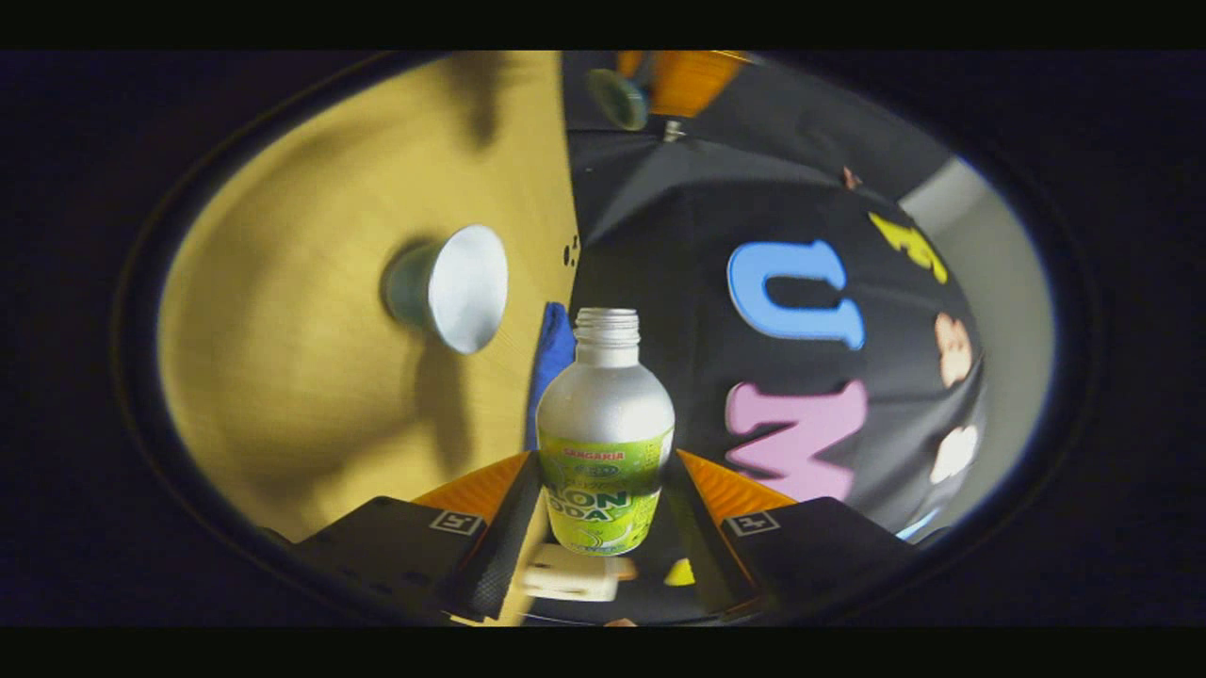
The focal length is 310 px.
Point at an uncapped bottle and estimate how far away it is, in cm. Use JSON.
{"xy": [604, 424], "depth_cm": 11.3}
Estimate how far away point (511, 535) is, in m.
0.088
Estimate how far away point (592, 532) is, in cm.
13.1
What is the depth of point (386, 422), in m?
0.138
